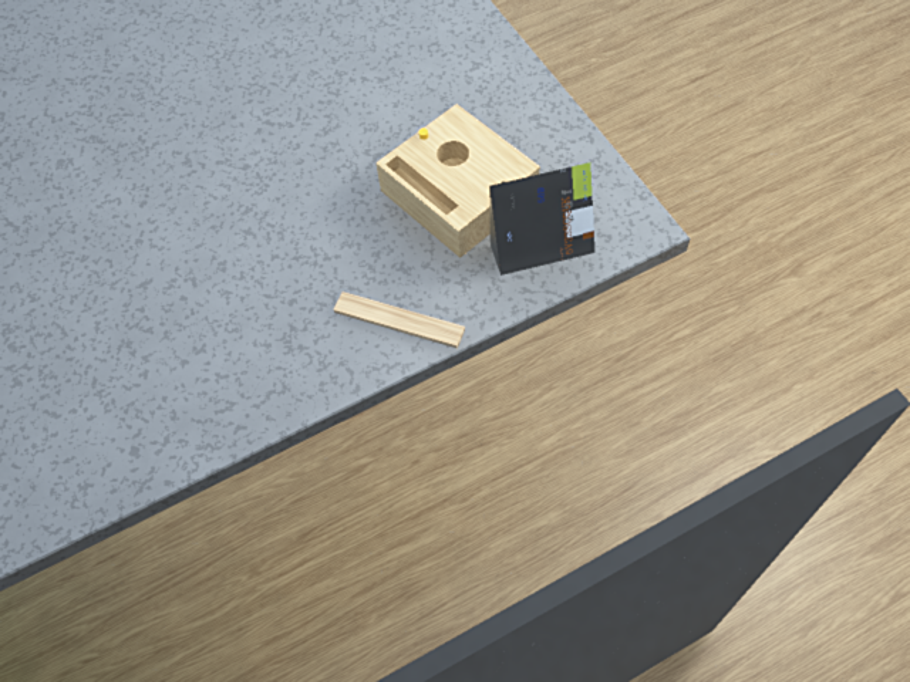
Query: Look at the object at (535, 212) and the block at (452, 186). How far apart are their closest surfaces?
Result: Approx. 12 millimeters.
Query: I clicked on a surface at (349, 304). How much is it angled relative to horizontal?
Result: Approx. 1°.
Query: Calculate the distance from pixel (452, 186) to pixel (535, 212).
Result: Approx. 112 millimeters.
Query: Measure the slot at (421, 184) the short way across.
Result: Approx. 21 millimeters.
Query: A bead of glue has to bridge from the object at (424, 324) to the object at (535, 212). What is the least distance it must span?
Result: Approx. 87 millimeters.
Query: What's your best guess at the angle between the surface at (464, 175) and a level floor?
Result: Approx. 0°.
